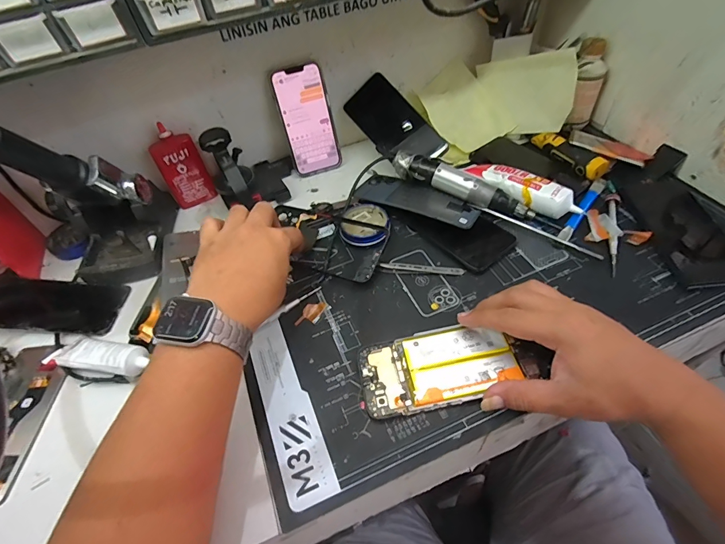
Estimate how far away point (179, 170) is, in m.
0.52
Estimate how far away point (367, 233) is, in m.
0.48
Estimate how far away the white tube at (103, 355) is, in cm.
40.0
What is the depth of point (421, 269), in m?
0.44
